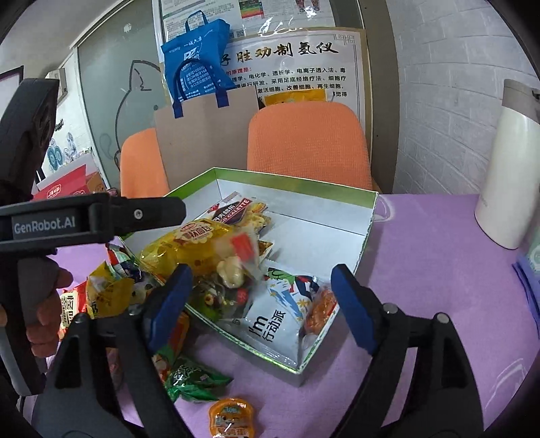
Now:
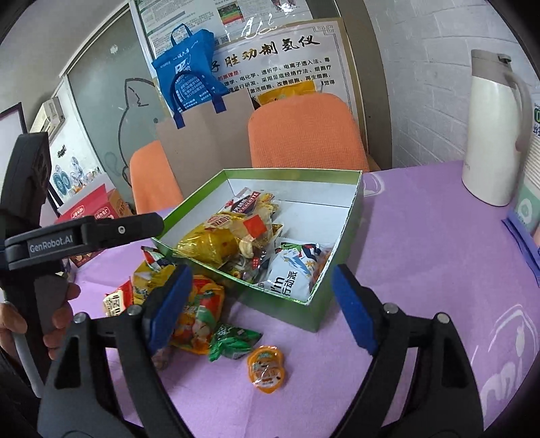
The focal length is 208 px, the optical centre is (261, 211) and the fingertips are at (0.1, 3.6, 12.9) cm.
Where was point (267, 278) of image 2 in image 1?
[245, 315]
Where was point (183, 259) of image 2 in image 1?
[145, 273]
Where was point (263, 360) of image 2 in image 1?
[229, 416]
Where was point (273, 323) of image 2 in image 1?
[248, 368]
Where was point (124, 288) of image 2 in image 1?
[80, 289]
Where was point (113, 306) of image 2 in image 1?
[67, 307]
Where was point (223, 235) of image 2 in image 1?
[196, 251]
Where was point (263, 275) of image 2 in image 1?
[240, 309]
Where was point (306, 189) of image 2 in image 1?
[306, 203]
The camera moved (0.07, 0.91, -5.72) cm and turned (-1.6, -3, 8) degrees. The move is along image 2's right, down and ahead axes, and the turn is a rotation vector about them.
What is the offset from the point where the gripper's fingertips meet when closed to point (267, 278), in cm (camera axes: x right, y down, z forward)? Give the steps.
Match in image 1: (245, 315)
Lens distortion: too large to triangulate
Depth by eye ≈ 21.3 cm
Right of the camera ≈ 0.7 cm
Down from the camera ≈ 7.1 cm
From the fingertips = (right, down, depth) − fingertips = (0.7, 7.1, 21.3) − (0.1, 3.6, 12.9) = (0.6, 3.5, 8.4) cm
Between the fingers? no
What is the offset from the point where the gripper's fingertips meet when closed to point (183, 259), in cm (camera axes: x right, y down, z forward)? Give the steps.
Match in image 1: (145, 273)
Lens distortion: too large to triangulate
Depth by eye ≈ 23.7 cm
Right of the camera ≈ -9.5 cm
Down from the camera ≈ 5.8 cm
From the fingertips = (right, down, depth) − fingertips = (-9.5, 5.8, 23.7) − (0.1, 3.6, 12.9) = (-9.6, 2.2, 10.8) cm
Between the fingers? no
